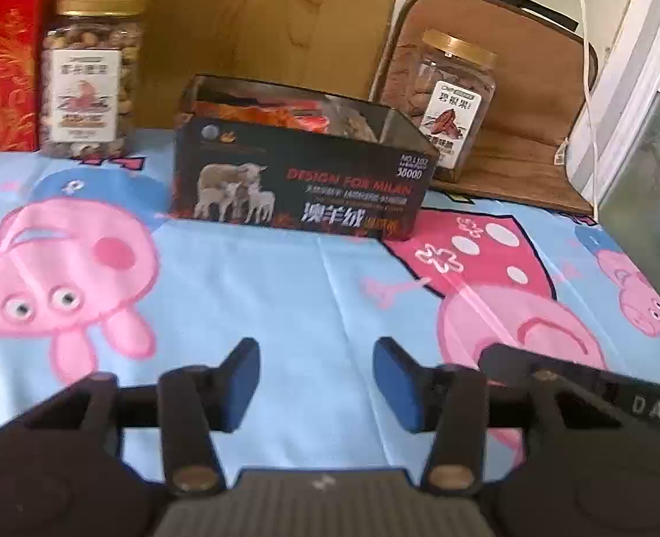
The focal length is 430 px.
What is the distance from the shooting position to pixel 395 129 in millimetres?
404

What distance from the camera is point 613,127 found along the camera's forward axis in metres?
0.580

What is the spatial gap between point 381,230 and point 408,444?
18.8cm

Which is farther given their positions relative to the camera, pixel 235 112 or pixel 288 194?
pixel 235 112

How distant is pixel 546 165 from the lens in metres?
0.641

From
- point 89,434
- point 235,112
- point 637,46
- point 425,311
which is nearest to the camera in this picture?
point 89,434

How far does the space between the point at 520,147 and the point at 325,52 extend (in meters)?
0.344

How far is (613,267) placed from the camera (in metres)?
0.457

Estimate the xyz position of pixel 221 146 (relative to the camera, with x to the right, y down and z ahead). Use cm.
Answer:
(-7.5, -8.4, 28.5)

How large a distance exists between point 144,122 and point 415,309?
38.0cm

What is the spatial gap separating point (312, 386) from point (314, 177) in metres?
0.155

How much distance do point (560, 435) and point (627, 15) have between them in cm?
77.2

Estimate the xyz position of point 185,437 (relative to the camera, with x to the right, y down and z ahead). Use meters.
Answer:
(-0.025, 0.030, 0.070)

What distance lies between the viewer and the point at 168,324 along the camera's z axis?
237 millimetres

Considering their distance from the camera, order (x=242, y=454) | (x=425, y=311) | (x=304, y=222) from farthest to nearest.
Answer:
1. (x=304, y=222)
2. (x=425, y=311)
3. (x=242, y=454)

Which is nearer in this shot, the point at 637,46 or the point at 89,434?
the point at 89,434

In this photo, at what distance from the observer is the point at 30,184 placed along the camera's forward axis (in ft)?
0.958

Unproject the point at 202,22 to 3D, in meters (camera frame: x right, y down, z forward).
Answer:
(-0.146, -0.278, 0.420)

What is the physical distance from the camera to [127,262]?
0.861 feet

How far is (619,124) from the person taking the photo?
0.565m

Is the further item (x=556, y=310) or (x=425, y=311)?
(x=556, y=310)

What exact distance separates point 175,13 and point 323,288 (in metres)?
0.359

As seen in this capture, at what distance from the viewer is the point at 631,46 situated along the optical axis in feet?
1.668
